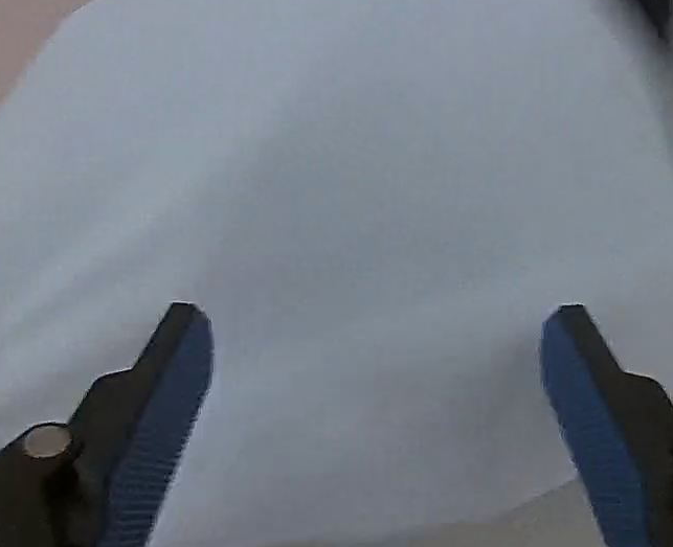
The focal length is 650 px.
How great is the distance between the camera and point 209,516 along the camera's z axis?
224 millimetres

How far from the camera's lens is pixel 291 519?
0.221m

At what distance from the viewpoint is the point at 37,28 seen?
12.93 inches

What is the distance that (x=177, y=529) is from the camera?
22.6 centimetres
